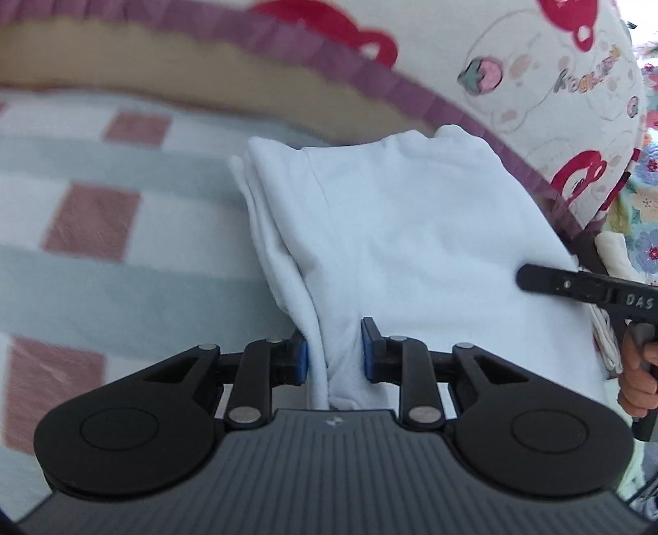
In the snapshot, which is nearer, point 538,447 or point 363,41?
point 538,447

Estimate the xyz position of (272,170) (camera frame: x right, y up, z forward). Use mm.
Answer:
(-33, 51, 165)

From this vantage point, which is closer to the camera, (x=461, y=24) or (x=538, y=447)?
(x=538, y=447)

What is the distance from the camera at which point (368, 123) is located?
378 mm

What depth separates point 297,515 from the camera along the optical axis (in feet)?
0.123

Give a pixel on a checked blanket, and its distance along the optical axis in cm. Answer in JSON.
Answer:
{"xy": [95, 229], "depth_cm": 15.7}

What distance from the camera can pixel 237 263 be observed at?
0.652 feet

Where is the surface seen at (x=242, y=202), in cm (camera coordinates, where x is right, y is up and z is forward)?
(-6.8, 4.5, 22.7)

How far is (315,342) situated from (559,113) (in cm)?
52.9

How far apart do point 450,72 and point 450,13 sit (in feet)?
0.268

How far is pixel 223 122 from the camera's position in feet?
0.876

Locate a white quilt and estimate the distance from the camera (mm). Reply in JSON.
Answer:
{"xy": [534, 82], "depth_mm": 324}

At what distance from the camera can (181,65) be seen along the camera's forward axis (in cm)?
26.7

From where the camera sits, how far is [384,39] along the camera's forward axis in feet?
0.909

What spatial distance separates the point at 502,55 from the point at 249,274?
1.307 ft

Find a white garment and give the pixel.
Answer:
[394, 229]

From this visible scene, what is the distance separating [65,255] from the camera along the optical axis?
0.138m

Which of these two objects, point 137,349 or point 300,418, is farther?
point 137,349

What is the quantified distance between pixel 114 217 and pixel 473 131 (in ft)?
1.476

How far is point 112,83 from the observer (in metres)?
0.221
